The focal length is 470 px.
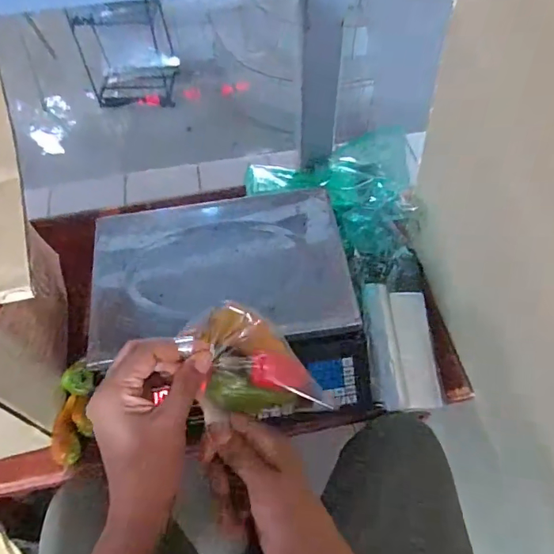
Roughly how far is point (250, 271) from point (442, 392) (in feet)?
1.016

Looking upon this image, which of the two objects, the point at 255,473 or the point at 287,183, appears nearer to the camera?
the point at 255,473

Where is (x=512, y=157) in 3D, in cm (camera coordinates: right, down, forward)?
(21.8, -11.1, 43.0)

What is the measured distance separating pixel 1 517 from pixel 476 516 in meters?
0.845

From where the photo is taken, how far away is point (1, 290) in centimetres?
37.3

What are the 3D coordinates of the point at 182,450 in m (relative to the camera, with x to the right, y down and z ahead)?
(-0.068, 0.126, 0.336)

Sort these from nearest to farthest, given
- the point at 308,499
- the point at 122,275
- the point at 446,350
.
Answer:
the point at 308,499 < the point at 122,275 < the point at 446,350

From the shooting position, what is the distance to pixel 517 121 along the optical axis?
1.388 feet

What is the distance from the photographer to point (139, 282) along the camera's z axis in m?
0.609

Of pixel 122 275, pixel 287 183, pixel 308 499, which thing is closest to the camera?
pixel 308 499

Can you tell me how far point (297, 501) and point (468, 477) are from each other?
0.386 m

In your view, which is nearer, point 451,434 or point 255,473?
point 255,473

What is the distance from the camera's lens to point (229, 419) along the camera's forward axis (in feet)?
1.175

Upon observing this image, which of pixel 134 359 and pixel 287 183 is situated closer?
pixel 134 359

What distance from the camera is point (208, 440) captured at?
351 millimetres

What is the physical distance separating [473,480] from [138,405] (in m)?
0.491

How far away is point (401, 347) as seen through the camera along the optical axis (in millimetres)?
668

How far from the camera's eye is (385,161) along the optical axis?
0.759m

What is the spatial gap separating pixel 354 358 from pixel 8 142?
0.452 m

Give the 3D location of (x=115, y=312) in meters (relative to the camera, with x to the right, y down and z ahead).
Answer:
(-0.205, 0.045, 0.590)

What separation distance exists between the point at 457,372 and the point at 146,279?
1.457ft

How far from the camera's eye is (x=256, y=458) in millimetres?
350

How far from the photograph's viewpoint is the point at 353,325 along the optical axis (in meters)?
0.569
